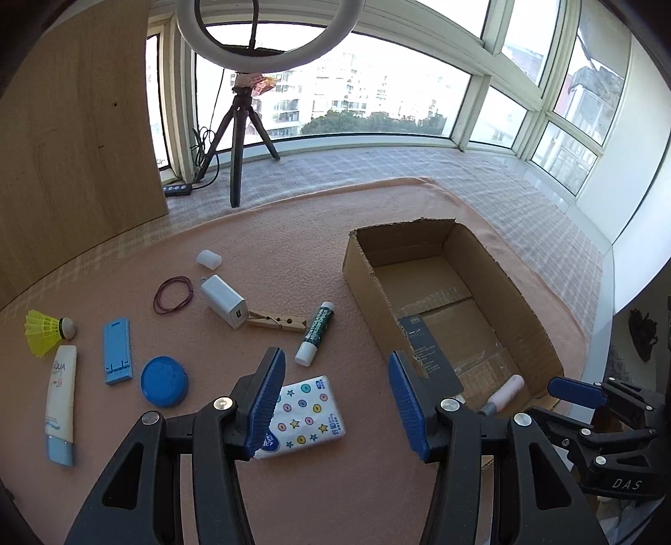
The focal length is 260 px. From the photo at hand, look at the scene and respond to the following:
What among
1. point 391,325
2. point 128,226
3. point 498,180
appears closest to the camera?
point 391,325

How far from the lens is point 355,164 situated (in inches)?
20.74

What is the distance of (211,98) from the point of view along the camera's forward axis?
34.5 centimetres

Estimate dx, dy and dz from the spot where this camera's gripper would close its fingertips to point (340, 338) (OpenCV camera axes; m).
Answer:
(0.004, 0.018, 0.129)

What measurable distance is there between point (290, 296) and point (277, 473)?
0.183 meters

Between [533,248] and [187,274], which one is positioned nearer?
[187,274]

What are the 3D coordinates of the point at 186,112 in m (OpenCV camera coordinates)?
(-0.260, -0.302, 0.315)

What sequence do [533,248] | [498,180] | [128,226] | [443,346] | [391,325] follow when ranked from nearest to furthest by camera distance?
[391,325]
[443,346]
[128,226]
[533,248]
[498,180]

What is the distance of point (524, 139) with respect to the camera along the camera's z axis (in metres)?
1.002

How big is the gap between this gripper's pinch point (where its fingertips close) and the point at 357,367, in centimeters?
12.2

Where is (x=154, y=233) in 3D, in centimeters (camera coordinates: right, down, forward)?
(-27.9, -8.0, 31.9)

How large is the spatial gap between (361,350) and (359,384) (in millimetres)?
36

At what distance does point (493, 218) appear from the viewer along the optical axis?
1.614 feet

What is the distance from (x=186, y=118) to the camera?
324 millimetres

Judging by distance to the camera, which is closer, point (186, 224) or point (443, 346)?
point (443, 346)

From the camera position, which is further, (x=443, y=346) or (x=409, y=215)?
(x=409, y=215)

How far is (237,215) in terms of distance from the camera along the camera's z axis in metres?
0.354

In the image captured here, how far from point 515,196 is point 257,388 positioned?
2.819ft

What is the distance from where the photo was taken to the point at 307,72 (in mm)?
427

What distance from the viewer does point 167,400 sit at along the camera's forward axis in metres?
0.178

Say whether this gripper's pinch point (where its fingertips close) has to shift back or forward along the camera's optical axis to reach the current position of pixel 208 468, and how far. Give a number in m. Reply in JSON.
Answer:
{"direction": "back", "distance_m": 0.082}

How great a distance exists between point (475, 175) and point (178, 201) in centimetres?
77.0

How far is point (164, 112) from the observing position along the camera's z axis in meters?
0.300

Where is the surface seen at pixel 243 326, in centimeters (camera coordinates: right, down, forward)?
(-9.5, 4.2, 25.1)

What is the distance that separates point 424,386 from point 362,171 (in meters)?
0.509

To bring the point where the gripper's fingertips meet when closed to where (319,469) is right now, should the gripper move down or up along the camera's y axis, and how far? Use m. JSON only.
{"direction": "down", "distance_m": 0.119}

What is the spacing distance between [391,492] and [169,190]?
1.760 ft
